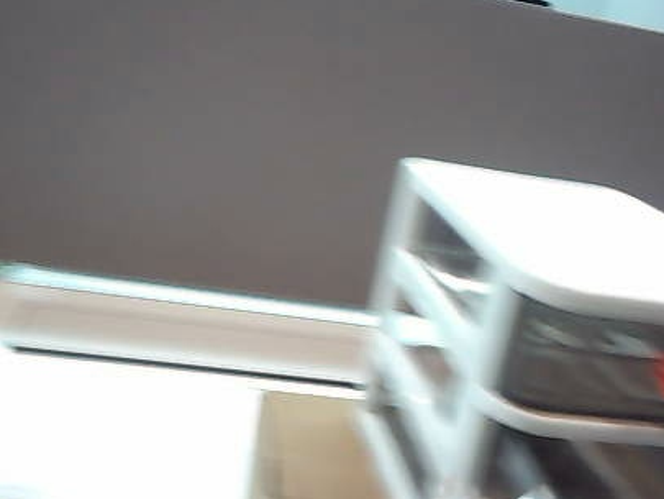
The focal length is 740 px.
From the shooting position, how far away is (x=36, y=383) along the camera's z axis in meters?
0.600

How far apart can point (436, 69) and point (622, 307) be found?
18.76 inches

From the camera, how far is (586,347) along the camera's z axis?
0.284 metres

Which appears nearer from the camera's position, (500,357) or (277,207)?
(500,357)

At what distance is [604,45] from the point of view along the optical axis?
28.40 inches

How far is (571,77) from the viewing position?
2.392ft

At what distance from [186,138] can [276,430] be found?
0.360 metres

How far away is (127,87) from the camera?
683mm

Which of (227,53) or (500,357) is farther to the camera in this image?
(227,53)

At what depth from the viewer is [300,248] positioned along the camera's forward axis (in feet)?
2.495

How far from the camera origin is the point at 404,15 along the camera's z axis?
689mm

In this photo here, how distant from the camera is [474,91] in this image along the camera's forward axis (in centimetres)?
72.2

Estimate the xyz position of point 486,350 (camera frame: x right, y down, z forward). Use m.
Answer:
(0.059, 0.038, 0.286)

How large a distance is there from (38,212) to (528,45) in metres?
0.497

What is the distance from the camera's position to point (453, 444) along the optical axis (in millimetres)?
302

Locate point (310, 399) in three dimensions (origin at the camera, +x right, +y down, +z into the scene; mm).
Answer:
(-14, 96, 477)

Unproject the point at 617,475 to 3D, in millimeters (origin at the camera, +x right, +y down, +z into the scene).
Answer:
(120, 95, 321)

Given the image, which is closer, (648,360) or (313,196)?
(648,360)

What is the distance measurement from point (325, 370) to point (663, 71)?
0.437m

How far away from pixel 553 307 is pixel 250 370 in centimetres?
45.7

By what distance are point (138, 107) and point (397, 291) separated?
1.302 feet
